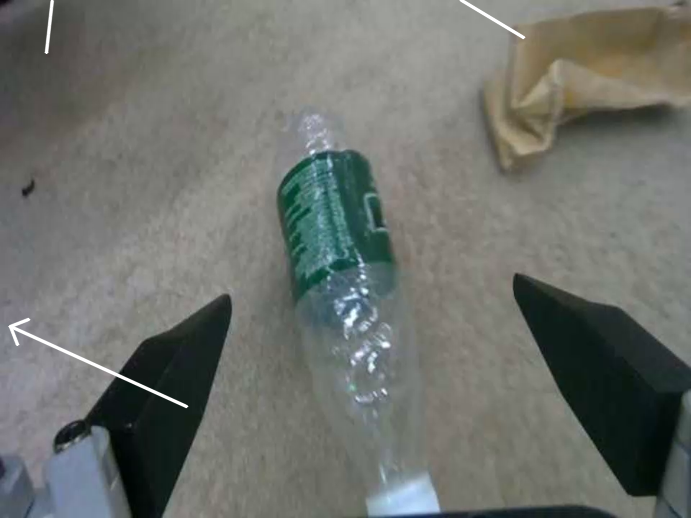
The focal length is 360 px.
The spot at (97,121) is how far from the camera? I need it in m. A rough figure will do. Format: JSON {"result_m": 0.28}
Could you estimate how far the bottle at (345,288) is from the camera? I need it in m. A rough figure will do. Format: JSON {"result_m": 0.16}
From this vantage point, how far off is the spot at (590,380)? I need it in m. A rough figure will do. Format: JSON {"result_m": 0.09}
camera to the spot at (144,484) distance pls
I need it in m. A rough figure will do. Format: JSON {"result_m": 0.07}
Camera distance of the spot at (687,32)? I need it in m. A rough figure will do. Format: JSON {"result_m": 0.26}
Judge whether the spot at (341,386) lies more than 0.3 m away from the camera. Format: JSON {"result": false}
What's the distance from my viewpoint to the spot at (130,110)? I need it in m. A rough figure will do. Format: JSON {"result_m": 0.28}
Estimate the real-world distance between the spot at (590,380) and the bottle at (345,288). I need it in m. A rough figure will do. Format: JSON {"result_m": 0.10}
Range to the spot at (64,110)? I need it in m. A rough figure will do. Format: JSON {"result_m": 0.28}
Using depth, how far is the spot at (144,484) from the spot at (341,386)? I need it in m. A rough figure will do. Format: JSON {"result_m": 0.10}
